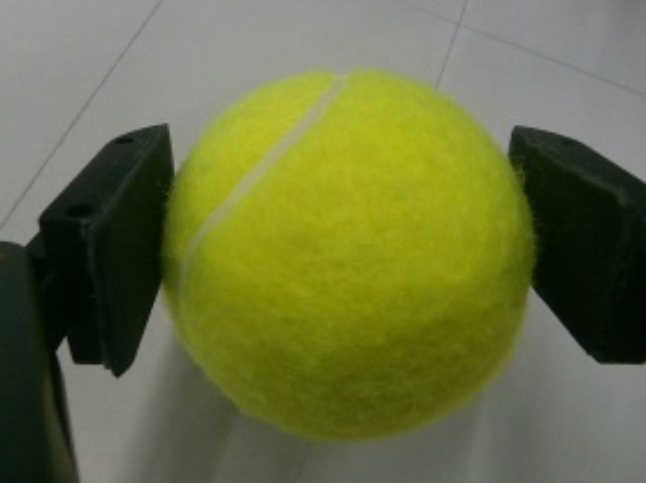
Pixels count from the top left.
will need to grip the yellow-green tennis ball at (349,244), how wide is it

0.067 m.

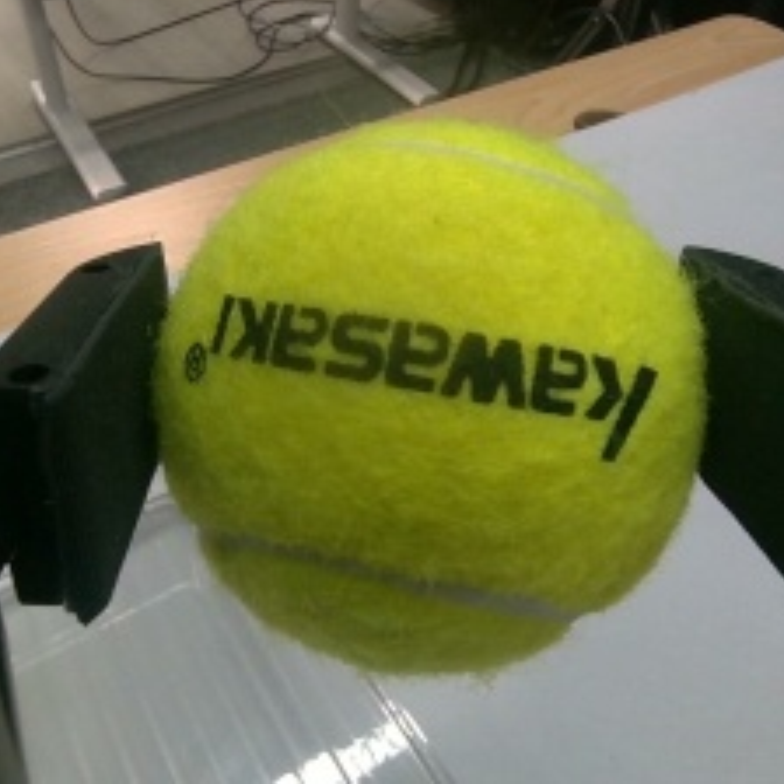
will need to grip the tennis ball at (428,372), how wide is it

0.067 m.

